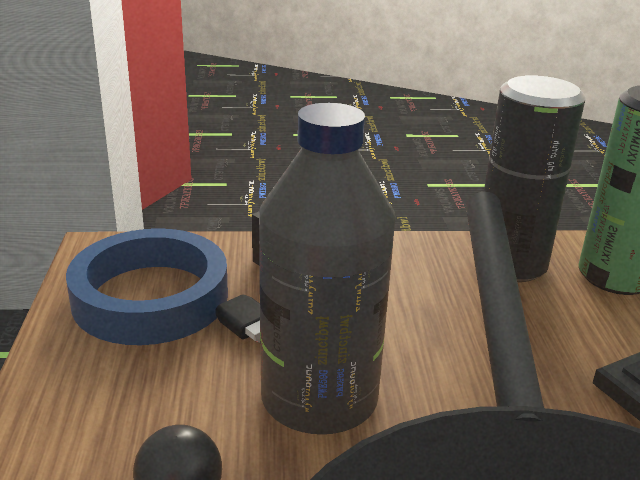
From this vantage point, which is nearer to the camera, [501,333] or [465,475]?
[465,475]

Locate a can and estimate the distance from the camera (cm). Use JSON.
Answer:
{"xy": [533, 164], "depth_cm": 47.0}

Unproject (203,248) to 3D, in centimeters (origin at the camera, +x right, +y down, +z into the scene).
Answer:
(-7.8, 0.6, 49.8)

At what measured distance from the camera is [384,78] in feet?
9.673

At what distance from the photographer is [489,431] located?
341 mm

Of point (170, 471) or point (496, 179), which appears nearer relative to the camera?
point (170, 471)

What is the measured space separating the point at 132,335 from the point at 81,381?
41 mm

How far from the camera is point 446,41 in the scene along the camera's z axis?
277.8 centimetres

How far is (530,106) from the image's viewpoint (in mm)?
454

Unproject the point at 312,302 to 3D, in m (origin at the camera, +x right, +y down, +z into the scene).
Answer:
(-0.003, 0.029, 0.345)

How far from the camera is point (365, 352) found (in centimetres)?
36.9

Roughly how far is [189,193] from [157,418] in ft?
5.633

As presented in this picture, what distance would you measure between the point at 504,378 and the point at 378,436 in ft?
0.249

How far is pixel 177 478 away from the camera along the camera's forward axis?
31.7cm

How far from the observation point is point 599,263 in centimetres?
50.5

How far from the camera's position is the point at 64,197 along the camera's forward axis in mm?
1445

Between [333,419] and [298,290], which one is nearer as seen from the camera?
[298,290]

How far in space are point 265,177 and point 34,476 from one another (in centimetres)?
184.6
